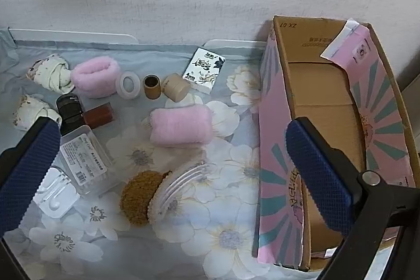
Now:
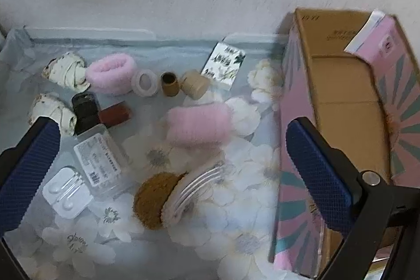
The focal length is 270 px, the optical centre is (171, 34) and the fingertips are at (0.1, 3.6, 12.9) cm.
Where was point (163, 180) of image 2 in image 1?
[148, 178]
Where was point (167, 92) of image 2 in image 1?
[149, 94]
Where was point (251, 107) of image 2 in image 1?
[230, 109]
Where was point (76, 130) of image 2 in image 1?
[61, 131]
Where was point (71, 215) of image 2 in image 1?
[57, 214]
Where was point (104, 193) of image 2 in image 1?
[90, 192]
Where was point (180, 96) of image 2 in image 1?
[161, 99]
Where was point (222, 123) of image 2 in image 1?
[204, 124]
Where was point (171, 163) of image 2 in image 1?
[154, 163]
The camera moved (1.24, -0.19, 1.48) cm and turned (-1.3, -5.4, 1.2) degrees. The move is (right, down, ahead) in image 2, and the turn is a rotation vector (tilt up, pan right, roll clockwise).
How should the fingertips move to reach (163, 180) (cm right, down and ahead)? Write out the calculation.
Same point in image 1: (148, 178)
Lens distortion: too large to triangulate
Depth by eye: about 25.4 cm
Right of the camera: about -0.8 cm
Down from the camera: about 15.3 cm
From the fingertips = (right, down, depth) - fingertips = (-0.8, 15.3, 25.4) - (0.1, 3.6, 12.9) = (-0.9, 11.7, 12.5) cm
Between the fingers? no
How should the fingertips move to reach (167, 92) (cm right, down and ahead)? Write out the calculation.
Same point in image 1: (149, 94)
Lens distortion: small
With the camera's turn undone = (149, 94) rotated by (1.3, 5.4, -1.2) degrees = (176, 88)
Shift in x = 176 - 167 = 9 px, too small to triangulate
Depth by eye: about 36.2 cm
Right of the camera = (x - centre x) * depth / focal length = (167 - 171) * 36.2 / 270 = -0.5 cm
Down from the camera = (y - centre y) * depth / focal length = (92 - 34) * 36.2 / 270 = 7.8 cm
From the fingertips = (right, down, depth) - fingertips = (-0.5, 7.8, 36.2) - (0.1, 3.6, 12.9) = (-0.6, 4.2, 23.3) cm
Between the fingers? no
